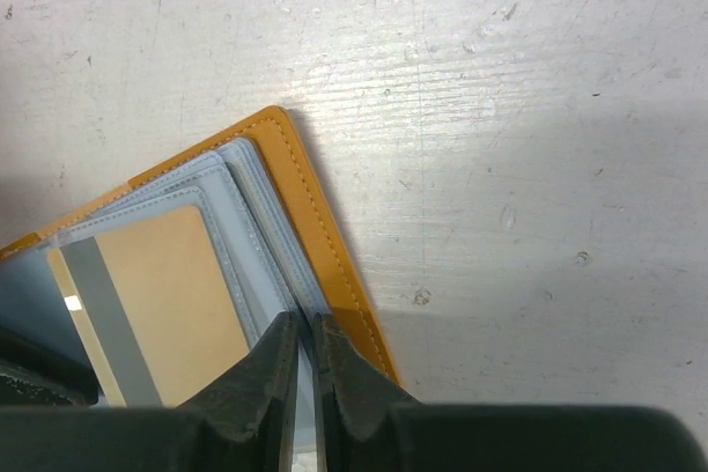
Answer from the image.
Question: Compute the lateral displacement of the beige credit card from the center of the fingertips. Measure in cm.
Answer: 5.2 centimetres to the left

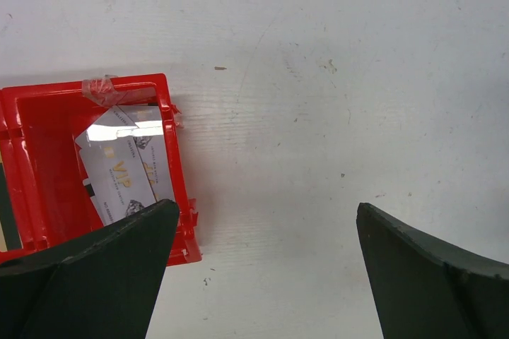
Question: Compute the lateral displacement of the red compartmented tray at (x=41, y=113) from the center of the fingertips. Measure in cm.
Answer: 19.3 centimetres to the left

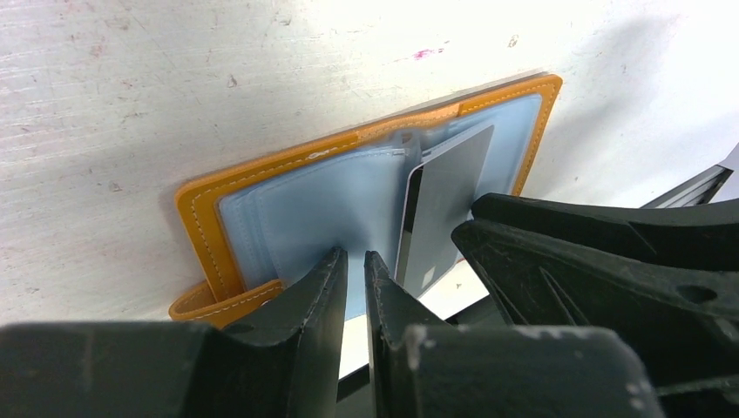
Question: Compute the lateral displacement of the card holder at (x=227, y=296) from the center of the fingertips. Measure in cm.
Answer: 4.5 centimetres to the left

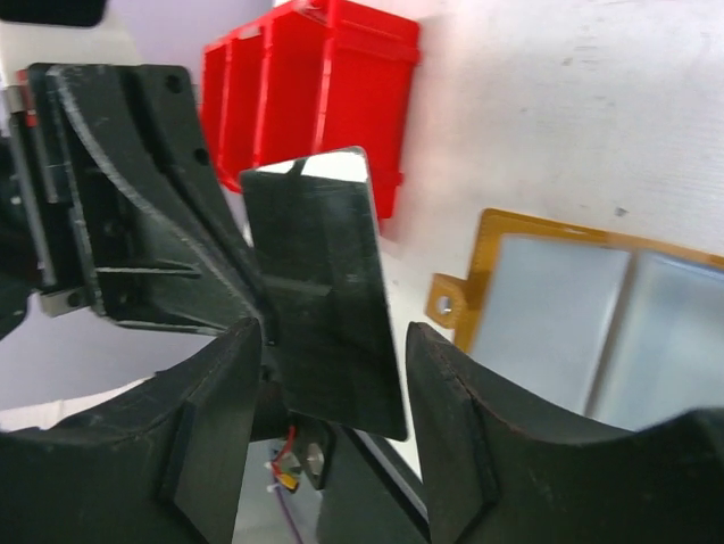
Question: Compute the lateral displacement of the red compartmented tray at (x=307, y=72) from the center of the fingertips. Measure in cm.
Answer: 2.7 centimetres to the left

